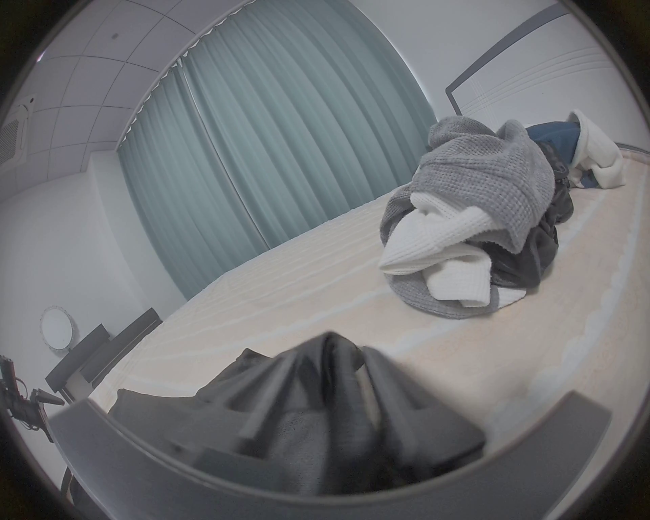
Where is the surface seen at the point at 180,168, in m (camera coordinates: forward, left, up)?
(1.343, 1.454, 0.927)

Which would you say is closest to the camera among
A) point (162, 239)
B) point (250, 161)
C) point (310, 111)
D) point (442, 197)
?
point (442, 197)

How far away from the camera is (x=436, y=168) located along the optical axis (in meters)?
0.100

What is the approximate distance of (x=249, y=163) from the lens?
51.17 inches

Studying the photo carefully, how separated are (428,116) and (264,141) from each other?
52.44 inches

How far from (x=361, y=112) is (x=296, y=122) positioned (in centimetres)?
49.8

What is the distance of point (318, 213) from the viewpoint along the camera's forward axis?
4.555 ft

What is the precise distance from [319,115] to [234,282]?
50.71 inches

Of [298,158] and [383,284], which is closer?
[383,284]

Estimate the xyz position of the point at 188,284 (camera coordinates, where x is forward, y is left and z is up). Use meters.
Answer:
(1.956, 1.804, -0.320)

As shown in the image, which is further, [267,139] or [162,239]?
[162,239]

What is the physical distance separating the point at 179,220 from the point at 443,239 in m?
2.283

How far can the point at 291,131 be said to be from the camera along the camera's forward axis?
116.4cm

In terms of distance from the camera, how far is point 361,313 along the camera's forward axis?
6.73 inches

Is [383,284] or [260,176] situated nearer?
[383,284]

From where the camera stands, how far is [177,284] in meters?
1.983

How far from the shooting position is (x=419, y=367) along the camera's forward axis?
0.306 ft

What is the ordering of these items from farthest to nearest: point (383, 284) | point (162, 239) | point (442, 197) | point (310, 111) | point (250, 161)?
point (162, 239) → point (250, 161) → point (310, 111) → point (383, 284) → point (442, 197)

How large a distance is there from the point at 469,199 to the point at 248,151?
163.4cm

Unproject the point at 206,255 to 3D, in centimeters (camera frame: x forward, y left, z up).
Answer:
(172.5, 130.9, 5.4)

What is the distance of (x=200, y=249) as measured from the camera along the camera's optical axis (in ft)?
5.607

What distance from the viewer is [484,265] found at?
0.284 ft

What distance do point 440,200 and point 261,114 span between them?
1633 mm
